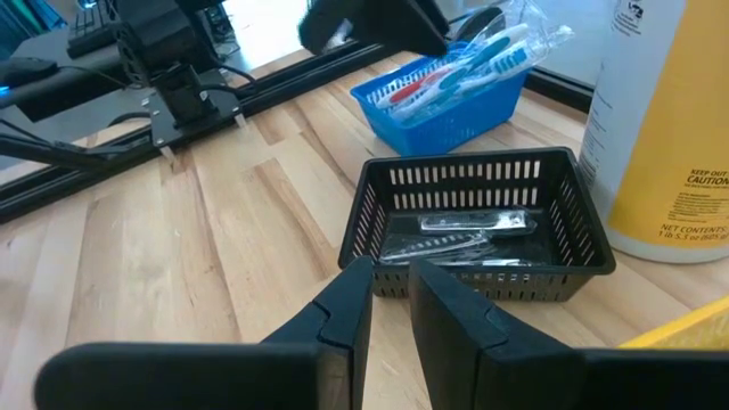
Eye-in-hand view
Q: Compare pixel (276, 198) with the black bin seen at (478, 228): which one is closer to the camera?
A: That would be the black bin seen at (478, 228).
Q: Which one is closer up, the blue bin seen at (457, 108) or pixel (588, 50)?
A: The closer one is the blue bin seen at (457, 108).
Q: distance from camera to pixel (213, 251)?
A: 0.347 m, roughly.
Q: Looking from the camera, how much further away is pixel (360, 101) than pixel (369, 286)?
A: Approximately 0.300 m.
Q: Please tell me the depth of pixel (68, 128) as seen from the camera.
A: Estimated at 0.685 m.
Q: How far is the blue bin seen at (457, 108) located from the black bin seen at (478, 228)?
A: About 0.121 m apart.
